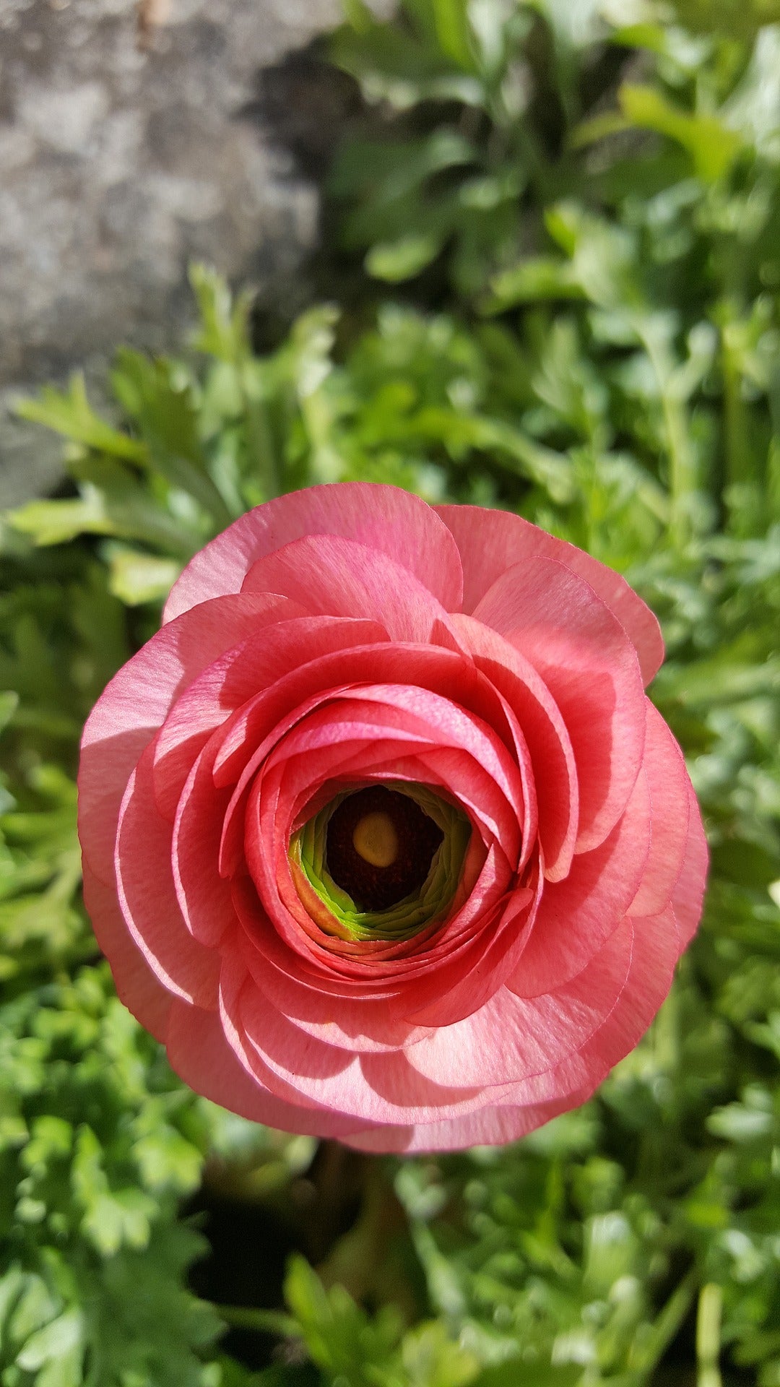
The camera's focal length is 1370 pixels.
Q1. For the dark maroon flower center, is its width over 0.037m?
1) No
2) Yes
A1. 1) No

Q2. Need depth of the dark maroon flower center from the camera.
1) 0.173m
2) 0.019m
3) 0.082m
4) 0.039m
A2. 1) 0.173m

